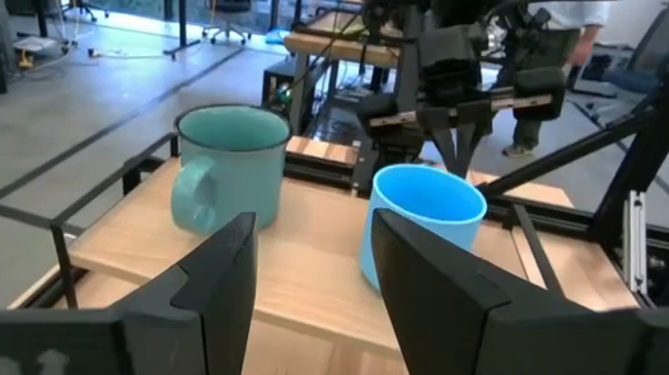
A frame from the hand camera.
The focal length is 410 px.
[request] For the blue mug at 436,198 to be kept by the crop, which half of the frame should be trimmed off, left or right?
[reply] Left.
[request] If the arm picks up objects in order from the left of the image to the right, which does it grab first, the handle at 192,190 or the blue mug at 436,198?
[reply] The handle.
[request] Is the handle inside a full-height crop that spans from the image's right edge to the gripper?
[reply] No.
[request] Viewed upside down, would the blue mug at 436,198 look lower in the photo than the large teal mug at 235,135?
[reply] No.
